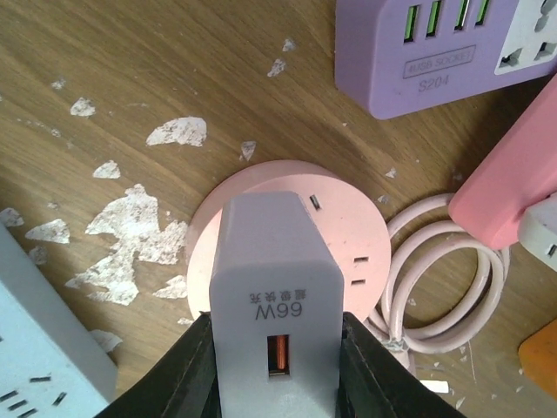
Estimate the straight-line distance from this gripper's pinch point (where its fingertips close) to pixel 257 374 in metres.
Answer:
0.032

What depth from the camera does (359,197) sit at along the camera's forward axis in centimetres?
15.3

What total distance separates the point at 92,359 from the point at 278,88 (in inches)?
6.13

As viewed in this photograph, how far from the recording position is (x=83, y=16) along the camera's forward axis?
129mm

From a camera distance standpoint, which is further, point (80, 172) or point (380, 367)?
point (80, 172)

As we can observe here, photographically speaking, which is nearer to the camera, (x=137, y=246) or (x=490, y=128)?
(x=137, y=246)

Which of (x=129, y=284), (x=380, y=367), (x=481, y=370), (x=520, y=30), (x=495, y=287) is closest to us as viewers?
(x=380, y=367)

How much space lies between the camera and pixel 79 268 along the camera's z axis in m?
0.161

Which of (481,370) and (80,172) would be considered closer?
(80,172)

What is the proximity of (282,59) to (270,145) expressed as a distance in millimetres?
39

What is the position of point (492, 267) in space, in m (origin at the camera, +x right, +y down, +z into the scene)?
(0.146, 0.037, 0.230)

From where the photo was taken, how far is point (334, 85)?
0.163 m

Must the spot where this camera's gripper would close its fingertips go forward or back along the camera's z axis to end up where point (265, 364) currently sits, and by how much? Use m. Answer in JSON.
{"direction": "back", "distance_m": 0.025}

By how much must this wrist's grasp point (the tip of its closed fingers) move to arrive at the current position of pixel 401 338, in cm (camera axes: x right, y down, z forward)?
(7.5, 4.2, 11.1)

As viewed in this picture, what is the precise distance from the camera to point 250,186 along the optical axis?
14.2 centimetres

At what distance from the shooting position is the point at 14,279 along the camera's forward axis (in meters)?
0.135

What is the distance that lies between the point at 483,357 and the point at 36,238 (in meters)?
0.312

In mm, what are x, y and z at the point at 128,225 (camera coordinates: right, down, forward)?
(-70, 6, 160)

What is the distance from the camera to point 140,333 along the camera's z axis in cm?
18.1

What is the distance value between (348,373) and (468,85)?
0.445ft

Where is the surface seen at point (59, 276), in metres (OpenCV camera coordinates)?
(-0.103, 0.030, 0.159)

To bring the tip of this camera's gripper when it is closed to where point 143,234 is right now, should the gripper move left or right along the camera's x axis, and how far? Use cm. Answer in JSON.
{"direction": "left", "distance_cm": 6.5}

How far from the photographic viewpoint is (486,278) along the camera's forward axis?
8.92 inches

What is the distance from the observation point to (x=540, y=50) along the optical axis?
6.00 inches

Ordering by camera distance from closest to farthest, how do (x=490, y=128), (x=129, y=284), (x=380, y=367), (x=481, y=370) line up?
(x=380, y=367) < (x=129, y=284) < (x=490, y=128) < (x=481, y=370)

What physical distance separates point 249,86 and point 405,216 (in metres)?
0.111

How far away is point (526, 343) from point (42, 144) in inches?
13.84
